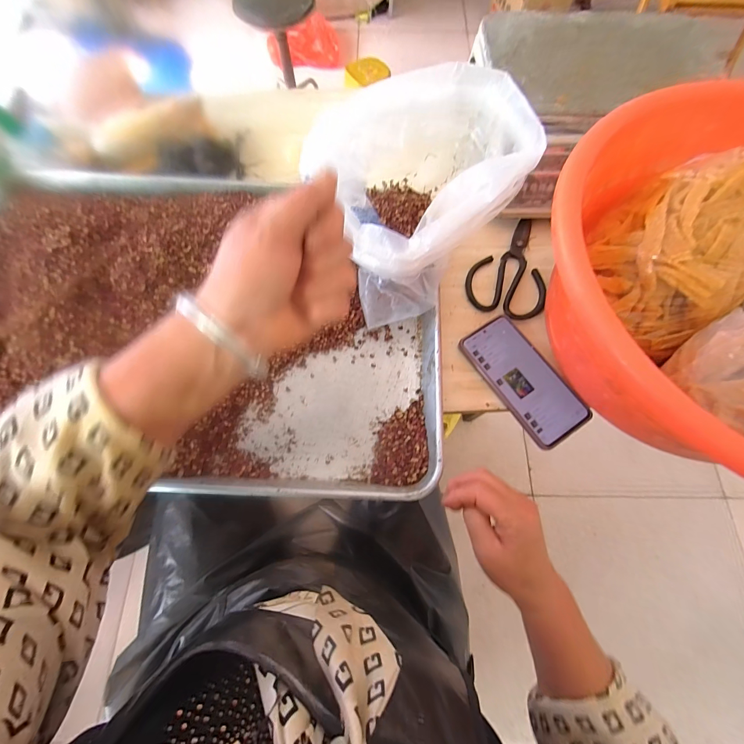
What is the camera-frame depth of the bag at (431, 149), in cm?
38.5
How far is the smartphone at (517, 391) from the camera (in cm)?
40.2
